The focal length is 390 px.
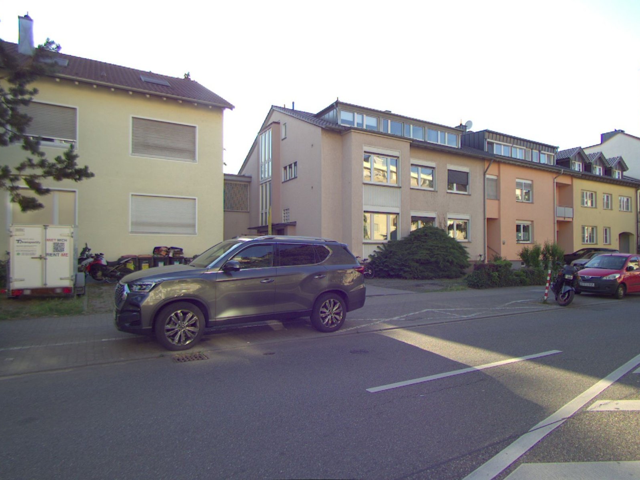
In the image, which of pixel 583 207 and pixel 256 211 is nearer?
pixel 256 211

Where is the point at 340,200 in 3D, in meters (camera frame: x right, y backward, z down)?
(1.11, -21.52, -2.07)

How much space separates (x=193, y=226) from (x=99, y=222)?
3665mm

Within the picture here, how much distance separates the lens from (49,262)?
10.0 m

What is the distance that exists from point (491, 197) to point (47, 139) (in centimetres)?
2628

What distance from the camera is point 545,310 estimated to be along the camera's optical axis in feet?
33.9

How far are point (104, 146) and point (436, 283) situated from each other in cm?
1472

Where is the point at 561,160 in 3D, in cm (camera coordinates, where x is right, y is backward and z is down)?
(2142, -3494, -677)

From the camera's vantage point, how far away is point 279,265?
7.22m

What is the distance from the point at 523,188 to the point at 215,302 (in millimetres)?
30509

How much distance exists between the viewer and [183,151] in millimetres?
17586

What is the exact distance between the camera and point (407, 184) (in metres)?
23.6

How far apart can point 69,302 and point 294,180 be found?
15.3 metres

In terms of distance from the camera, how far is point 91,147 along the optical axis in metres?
15.7

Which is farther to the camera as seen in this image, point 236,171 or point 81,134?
point 236,171

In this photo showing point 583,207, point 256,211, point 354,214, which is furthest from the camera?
point 583,207

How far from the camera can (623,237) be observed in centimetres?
3952

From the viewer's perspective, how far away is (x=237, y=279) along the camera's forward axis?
6732 millimetres

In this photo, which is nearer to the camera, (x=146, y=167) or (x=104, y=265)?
(x=104, y=265)

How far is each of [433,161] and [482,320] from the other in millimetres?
18207

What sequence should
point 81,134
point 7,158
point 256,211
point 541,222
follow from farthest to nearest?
point 541,222 > point 256,211 > point 81,134 > point 7,158

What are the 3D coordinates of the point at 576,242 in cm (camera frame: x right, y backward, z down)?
(2192, -3368, 18)

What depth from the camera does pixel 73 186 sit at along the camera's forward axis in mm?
15387
